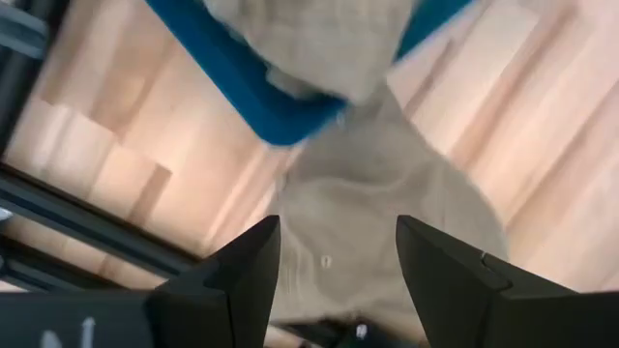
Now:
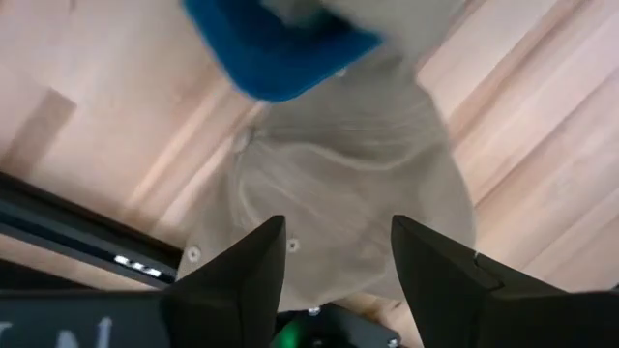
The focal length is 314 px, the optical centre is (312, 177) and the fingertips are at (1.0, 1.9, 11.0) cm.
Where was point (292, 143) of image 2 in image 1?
[316, 179]
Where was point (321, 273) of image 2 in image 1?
[350, 285]
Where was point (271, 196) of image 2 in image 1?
[304, 222]
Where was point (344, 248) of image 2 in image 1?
[369, 262]
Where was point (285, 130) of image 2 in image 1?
[310, 170]
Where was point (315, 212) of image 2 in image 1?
[340, 231]
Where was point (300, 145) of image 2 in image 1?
[322, 180]
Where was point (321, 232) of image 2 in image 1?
[348, 248]
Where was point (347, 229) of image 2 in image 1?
[370, 244]
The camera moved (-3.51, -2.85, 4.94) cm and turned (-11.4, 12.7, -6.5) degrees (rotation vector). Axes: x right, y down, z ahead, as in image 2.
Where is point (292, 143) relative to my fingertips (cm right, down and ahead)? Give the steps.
In image 1: (316, 179)
Lens distortion: small
With the camera's turn undone = (316, 179) rotated by (11.4, -12.7, 6.5) degrees = (248, 111)
Shift in x = 248 - 292 = -44 px
Pixels from centre = 248 - 312 = -64 px
Depth = (focal length · move right - pixels from centre · move ahead) / shift = (314 · (-3.51) - (-64) · 4.94) / (-44) = (-1102.14 - (-316.16)) / (-44) = -785.98 / (-44) = 17.9 cm
Right of the camera = (x - centre x) · depth / focal length = (292 - 312) · 17.9 / 314 = -1.1 cm
Down from the camera = (y - centre y) · depth / focal length = (143 - 177) · 17.9 / 314 = -1.9 cm
Offset = (right, down, depth) - fingertips = (-1.1, -1.9, 17.9) - (1.0, 1.9, 11.0) = (-2.1, -3.8, 6.9) cm
Between the fingers? no
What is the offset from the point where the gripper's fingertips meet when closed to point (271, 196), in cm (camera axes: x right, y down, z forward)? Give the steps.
In image 1: (304, 222)
Lens distortion: small
With the camera's turn undone = (304, 222) rotated by (11.4, -12.7, 6.5) degrees = (231, 154)
Shift in y = 154 - 196 = -42 px
Pixels from centre = 154 - 177 = -23 px
Depth = (focal length · move down - pixels from centre · move ahead) / shift = (314 · (-2.85) - (-23) · 4.94) / (-42) = (-894.9 - (-113.62)) / (-42) = -781.28 / (-42) = 18.6 cm
Right of the camera = (x - centre x) · depth / focal length = (271 - 312) · 18.6 / 314 = -2.4 cm
Down from the camera = (y - centre y) · depth / focal length = (196 - 177) · 18.6 / 314 = 1.1 cm
Offset = (right, down, depth) - fingertips = (-2.4, 1.1, 18.6) - (1.0, 1.9, 11.0) = (-3.4, -0.8, 7.6) cm
Between the fingers? no
